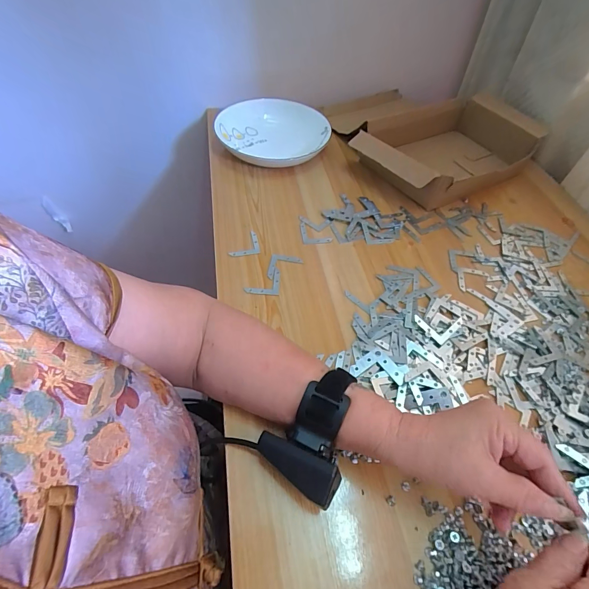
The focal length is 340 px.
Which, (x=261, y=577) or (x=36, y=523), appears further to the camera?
(x=261, y=577)

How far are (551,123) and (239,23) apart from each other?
608 mm

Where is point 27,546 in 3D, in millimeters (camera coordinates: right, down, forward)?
(-103, 98, 131)

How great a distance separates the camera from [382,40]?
695 millimetres

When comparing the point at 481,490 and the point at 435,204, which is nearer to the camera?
the point at 481,490

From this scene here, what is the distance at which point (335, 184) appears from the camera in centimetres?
56.2

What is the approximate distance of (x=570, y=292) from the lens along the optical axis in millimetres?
454

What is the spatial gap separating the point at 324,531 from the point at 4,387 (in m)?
0.25

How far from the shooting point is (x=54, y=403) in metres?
0.16

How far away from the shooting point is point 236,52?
27.21 inches

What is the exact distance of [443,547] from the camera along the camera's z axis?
0.27 meters

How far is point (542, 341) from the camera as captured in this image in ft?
1.29

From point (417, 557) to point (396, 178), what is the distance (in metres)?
0.46

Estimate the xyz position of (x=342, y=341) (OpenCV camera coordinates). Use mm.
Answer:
(53, 52, 375)

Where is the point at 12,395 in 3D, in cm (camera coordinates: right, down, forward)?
(-12.3, 4.4, 14.7)

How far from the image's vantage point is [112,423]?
0.17 metres

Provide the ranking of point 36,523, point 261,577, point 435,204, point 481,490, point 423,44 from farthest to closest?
point 423,44
point 435,204
point 261,577
point 481,490
point 36,523

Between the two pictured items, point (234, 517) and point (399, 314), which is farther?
point (399, 314)

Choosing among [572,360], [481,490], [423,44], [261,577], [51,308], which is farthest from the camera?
[423,44]

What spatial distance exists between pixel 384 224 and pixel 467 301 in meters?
0.16

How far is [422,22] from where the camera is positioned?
0.69 metres

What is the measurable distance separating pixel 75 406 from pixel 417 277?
0.40m

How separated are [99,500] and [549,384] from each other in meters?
0.42
